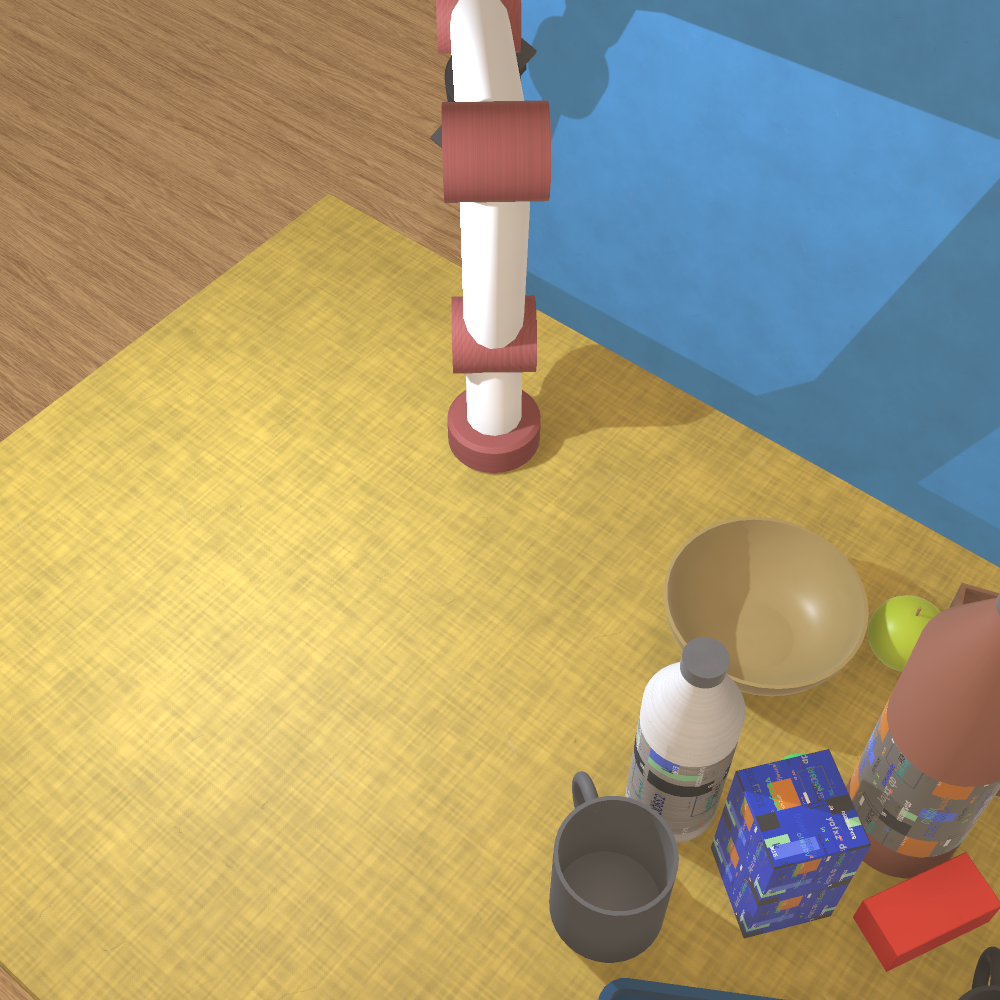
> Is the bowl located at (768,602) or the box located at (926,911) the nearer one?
The box
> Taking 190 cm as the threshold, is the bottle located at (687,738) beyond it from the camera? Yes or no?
No
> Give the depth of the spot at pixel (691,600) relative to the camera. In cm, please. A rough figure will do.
109 cm
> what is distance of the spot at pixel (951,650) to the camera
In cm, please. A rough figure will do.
79 cm
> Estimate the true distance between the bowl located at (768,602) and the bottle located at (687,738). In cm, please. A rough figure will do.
27 cm
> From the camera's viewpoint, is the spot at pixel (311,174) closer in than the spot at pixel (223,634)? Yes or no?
No
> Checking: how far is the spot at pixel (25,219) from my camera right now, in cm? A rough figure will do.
231 cm
